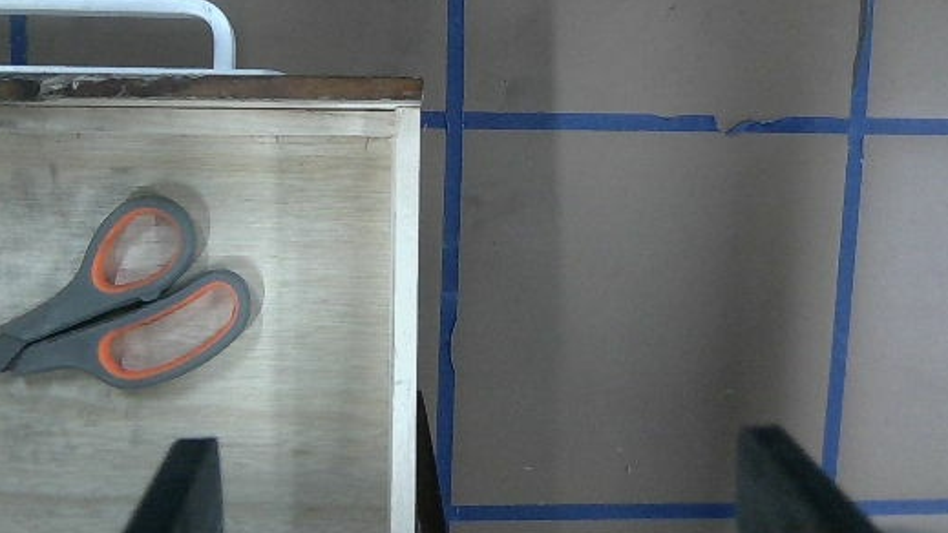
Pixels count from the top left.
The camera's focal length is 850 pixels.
the scissors at column 123, row 322 distance from fingertips - 24.6 cm
the handle at column 205, row 316 depth - 37.7 cm
